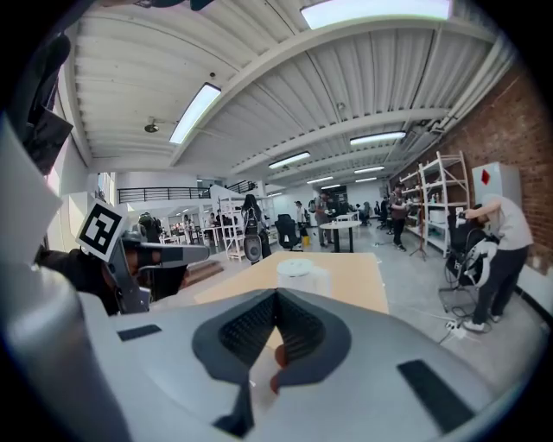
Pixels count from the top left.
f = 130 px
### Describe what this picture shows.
A fisheye view over a gripper shows a light wooden table with a white round object on it, in a large open workshop with people, shelves and a brick wall in the background.

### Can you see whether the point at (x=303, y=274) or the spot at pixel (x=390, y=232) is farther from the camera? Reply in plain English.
Probably the spot at pixel (x=390, y=232).

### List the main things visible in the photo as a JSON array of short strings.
["gripper", "wooden table", "white round object", "black-and-white square marker", "people", "white shelves", "office chair", "round table", "brick wall", "ceiling lights"]

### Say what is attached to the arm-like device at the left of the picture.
It is a square black-and-white printed marker.

